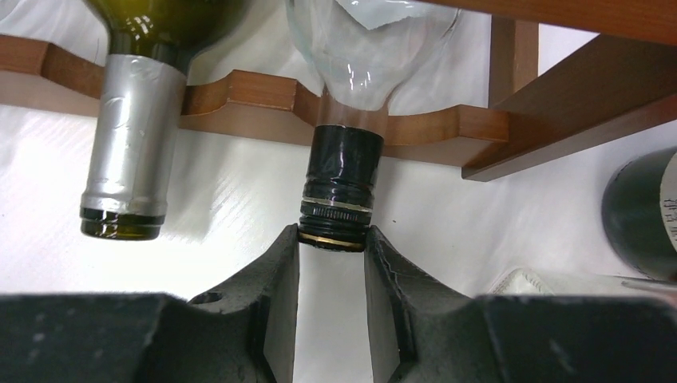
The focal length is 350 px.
Q: Moving a pointer rightward across the image, is the bottle at pixel (640, 193) reached after the black cap at pixel (346, 149)?
A: Yes
Q: As the wrist camera sees it, which direction, right or left, brings the gripper toward contact with the bottle at pixel (640, 193)?
A: Right
